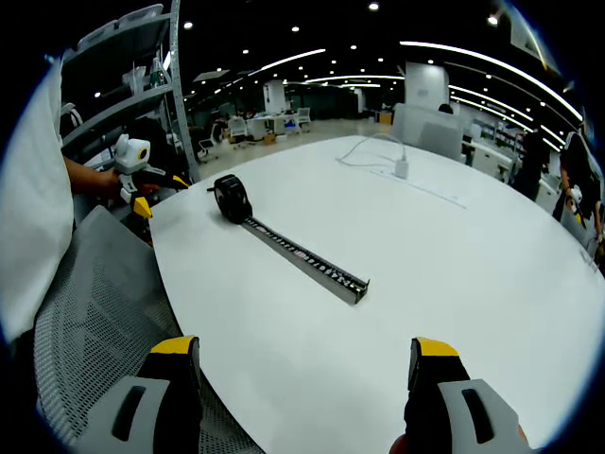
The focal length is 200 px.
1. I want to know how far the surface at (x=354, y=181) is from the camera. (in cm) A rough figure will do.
46cm.
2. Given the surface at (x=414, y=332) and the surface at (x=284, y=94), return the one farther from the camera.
The surface at (x=284, y=94).
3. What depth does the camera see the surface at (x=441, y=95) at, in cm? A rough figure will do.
266cm.
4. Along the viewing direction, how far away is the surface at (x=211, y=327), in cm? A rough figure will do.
20cm.
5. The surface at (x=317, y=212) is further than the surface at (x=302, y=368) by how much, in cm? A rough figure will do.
20cm.
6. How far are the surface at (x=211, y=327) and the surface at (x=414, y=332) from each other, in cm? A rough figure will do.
23cm.
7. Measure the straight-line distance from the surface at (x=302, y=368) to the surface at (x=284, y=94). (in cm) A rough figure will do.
619cm.
